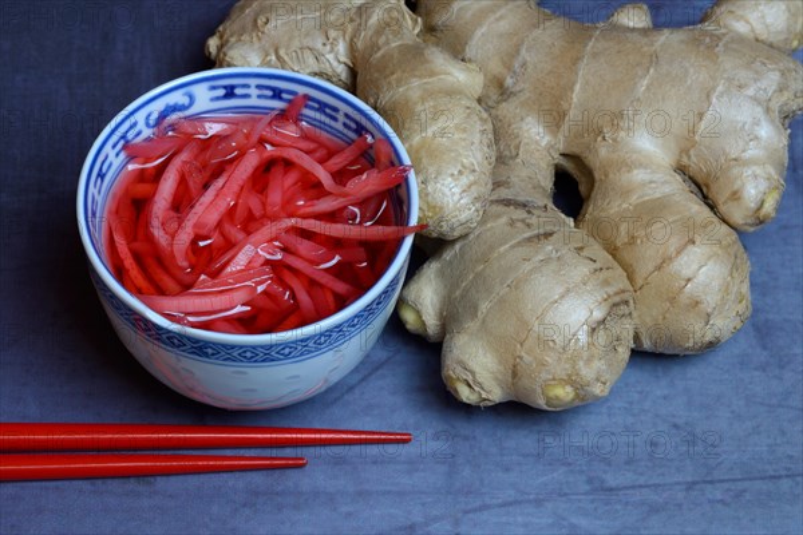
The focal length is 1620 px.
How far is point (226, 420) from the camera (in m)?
0.49
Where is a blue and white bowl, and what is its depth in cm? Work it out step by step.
Location: (238, 352)
Endpoints: (209, 71), (265, 408)
Apparent size = √((265 − 209)² + (408 − 71)²) = 342 px
True size ≈ 9.6 cm
Distance from the camera = focal length × true size ÷ apparent size = 1620 × 9.6 ÷ 342 = 45.5 cm
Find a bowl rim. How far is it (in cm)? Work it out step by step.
Location: (245, 337)
Endpoints: (76, 214), (416, 211)
Apparent size = √((416 − 76)² + (214 − 211)²) = 340 px
True size ≈ 9.1 cm
Distance from the camera = focal length × true size ÷ apparent size = 1620 × 9.1 ÷ 340 = 43.4 cm
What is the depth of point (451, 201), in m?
0.47
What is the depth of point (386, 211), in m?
0.47
